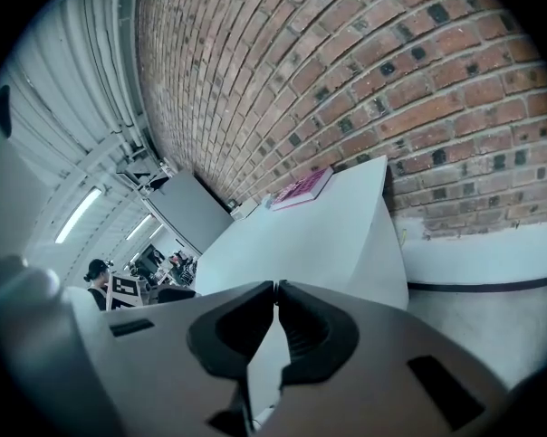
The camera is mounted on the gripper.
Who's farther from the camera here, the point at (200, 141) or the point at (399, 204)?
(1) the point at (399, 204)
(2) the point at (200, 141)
2
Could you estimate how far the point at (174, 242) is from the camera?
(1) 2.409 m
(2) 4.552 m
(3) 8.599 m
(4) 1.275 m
2
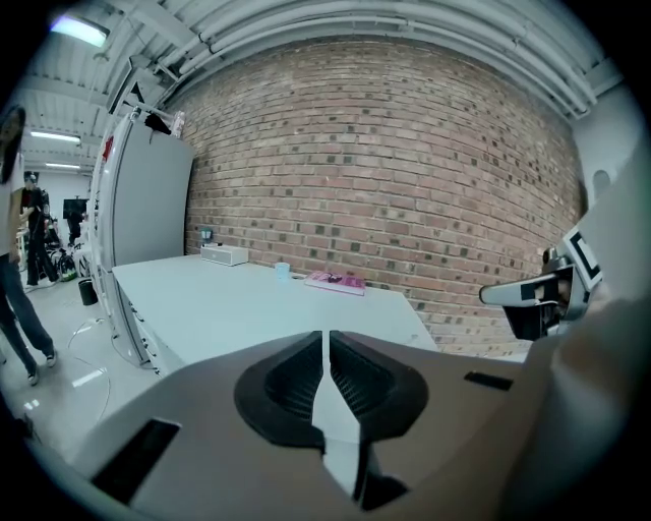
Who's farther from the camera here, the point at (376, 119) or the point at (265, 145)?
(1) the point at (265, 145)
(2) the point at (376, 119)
1
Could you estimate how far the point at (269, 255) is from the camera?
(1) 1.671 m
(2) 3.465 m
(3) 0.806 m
3
